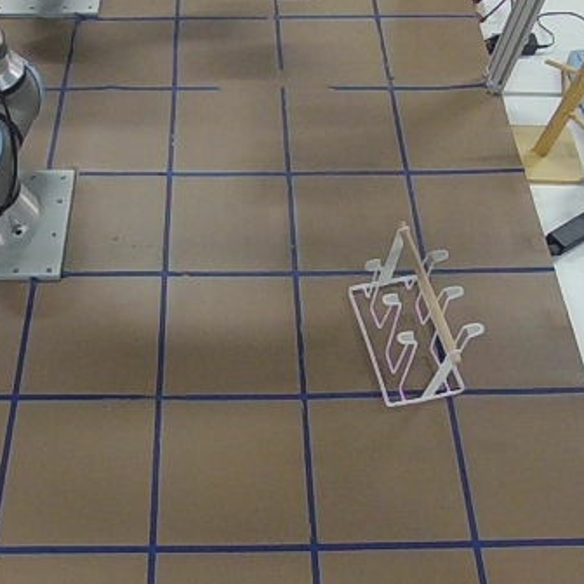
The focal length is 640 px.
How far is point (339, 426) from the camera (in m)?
1.034
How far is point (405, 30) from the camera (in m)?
1.512
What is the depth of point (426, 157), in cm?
131.2
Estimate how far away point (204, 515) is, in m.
0.970
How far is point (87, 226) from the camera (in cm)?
123.6
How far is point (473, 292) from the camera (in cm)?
115.5
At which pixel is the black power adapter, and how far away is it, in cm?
(558, 238), 128.4 cm
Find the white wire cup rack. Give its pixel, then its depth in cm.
(402, 313), 113.9 cm
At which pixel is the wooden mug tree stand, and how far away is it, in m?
(550, 150), 1.394 m
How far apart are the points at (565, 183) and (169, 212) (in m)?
0.851
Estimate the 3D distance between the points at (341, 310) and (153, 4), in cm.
93.9
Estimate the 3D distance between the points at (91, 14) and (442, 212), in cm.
95.1
